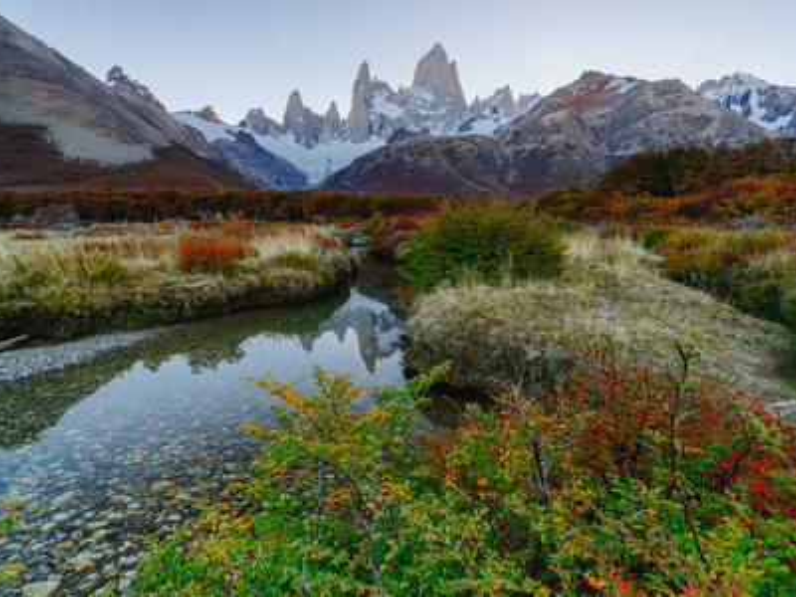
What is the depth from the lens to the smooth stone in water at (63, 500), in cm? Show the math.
Opposite edges: (50, 505), (76, 492)
Actual size parallel to the image plane ~ 27.3 cm
Size in the image = sqrt((76 - 50)**2 + (505 - 492)**2) = 29 px
Focal length ~ 340 px
Depth = focal length * actual size / size in the image = 340 * 27.3 / 29 = 320.1 cm
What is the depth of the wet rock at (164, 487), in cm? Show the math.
Opposite edges: (149, 486), (175, 486)
Actual size parallel to the image plane ~ 25.7 cm
Size in the image = 175 - 149 = 26 px
Depth = focal length * actual size / size in the image = 340 * 25.7 / 26 = 336.1 cm
